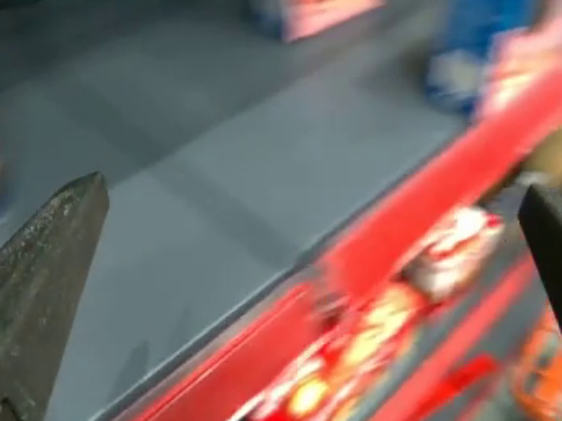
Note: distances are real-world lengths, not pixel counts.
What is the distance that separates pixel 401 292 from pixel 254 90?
0.331 meters

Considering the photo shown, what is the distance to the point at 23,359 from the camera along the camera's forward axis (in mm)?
84

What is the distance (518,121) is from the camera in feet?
1.313

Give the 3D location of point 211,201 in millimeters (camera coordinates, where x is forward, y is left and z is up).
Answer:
(324, 42, 5)

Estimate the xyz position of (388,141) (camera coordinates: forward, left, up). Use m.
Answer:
(0.367, -0.072, 0.047)

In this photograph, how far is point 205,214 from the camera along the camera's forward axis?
12.47 inches

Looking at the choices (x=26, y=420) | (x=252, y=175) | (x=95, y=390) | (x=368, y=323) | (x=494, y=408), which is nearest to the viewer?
(x=26, y=420)

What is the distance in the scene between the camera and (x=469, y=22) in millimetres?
351

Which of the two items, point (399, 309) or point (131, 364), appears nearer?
point (131, 364)

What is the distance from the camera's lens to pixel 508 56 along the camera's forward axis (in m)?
0.360

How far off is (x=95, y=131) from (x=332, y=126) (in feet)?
0.538

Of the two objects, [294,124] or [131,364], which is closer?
[131,364]

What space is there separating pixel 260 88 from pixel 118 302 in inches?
7.99

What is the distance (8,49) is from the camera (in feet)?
1.371

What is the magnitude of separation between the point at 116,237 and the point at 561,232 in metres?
0.248

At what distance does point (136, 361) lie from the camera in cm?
25.1

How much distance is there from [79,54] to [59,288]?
372mm

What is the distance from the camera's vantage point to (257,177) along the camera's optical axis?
1.113 feet

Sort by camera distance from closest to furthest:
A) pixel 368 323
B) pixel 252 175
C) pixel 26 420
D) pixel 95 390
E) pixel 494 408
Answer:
pixel 26 420
pixel 95 390
pixel 252 175
pixel 368 323
pixel 494 408

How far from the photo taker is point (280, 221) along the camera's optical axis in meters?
0.313

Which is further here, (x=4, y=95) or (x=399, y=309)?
(x=399, y=309)

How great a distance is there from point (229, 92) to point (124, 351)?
0.714ft

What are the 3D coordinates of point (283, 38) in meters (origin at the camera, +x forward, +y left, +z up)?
(0.452, -0.002, 0.144)
